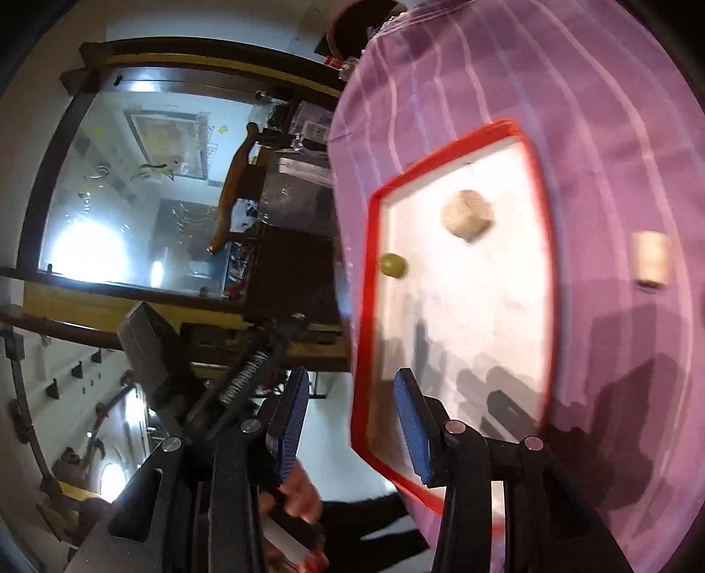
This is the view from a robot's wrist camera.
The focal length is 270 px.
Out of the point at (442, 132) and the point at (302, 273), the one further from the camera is the point at (302, 273).
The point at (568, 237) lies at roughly 124 millimetres from the camera.
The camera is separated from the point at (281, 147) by 772 millimetres.
